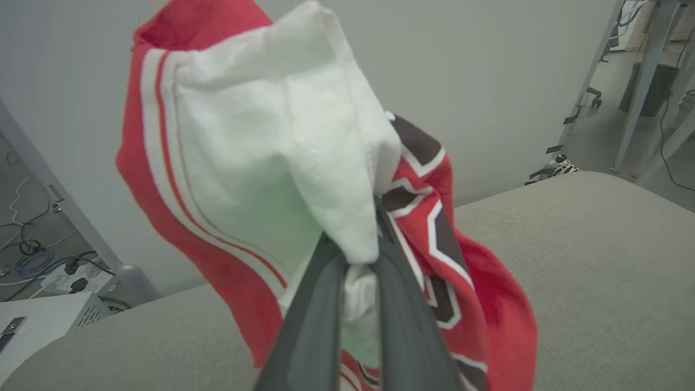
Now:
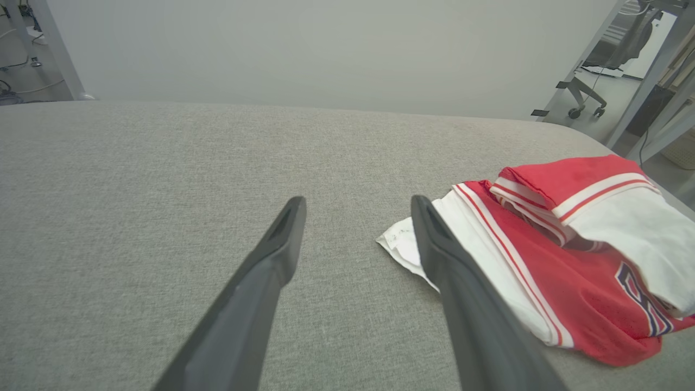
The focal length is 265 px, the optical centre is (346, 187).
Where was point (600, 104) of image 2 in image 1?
[596, 95]
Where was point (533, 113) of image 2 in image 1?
[547, 151]
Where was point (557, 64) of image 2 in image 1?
[559, 105]
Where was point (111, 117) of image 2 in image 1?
[176, 343]
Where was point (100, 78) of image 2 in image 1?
[134, 247]
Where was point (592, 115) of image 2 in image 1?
[591, 108]
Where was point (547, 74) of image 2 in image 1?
[551, 116]
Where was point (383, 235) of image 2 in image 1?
out of view
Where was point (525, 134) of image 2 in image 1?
[565, 213]
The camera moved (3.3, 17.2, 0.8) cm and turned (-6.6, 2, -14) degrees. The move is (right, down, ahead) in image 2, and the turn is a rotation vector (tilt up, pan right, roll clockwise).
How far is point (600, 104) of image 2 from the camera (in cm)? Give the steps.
In image 1: (596, 95)
Lens distortion: too large to triangulate
Depth ≈ 193.8 cm
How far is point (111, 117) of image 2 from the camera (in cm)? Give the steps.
In image 1: (176, 343)
Lens distortion: too large to triangulate
Depth ≈ 29.5 cm
